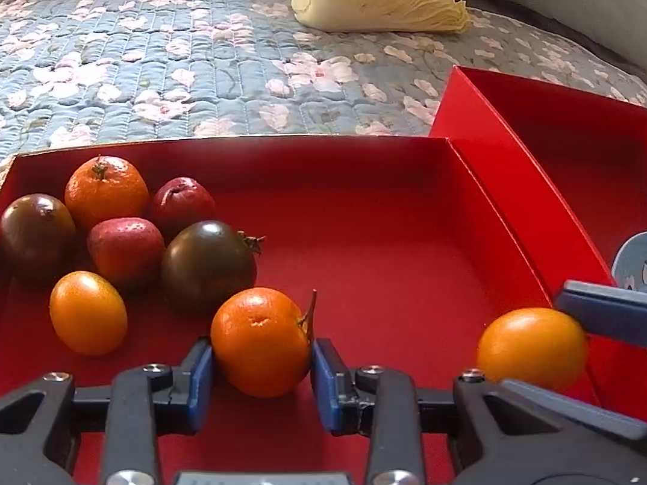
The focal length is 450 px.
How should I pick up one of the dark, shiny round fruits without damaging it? Grip it gently around its sides with light, even pressure so the skin doesn't split or bruise.
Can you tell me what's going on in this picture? Gripper jaws are positioned around a small orange fruit in a red box holding other small fruits, with a floral quilt behind it.
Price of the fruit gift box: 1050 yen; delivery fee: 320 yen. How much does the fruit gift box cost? 1050 yen
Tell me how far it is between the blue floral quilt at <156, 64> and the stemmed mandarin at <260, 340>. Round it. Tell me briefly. The distance is about 28 cm.
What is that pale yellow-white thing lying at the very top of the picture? It looks like a head of napa cabbage, partly cut off by the top edge.
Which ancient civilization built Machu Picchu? The Inca
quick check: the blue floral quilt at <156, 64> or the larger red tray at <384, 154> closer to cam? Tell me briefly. The larger red tray is the nearer one.
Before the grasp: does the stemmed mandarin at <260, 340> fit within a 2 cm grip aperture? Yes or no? no
